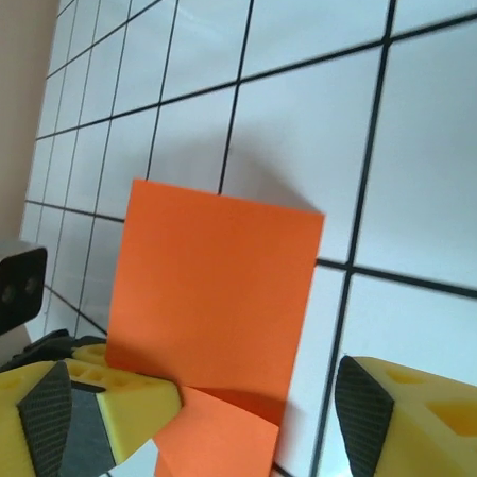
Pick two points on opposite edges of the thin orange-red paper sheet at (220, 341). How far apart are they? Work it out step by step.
Physical size ≈ 9.3 cm
Edge pixels: (109, 320), (294, 355)
Size in pixels = √((294 − 109)² + (355 − 320)²) = 188 px
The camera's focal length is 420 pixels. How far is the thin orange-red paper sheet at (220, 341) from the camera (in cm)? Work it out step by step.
Depth = focal length × physical size ÷ size in pixels = 420 × 9.3 ÷ 188 = 20.8 cm
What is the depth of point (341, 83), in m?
0.198
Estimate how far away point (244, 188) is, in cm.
24.4
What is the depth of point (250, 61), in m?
0.256
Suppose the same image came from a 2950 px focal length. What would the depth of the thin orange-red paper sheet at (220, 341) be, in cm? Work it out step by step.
Depth = focal length × physical size ÷ size in pixels = 2950 × 9.3 ÷ 188 = 145.9 cm
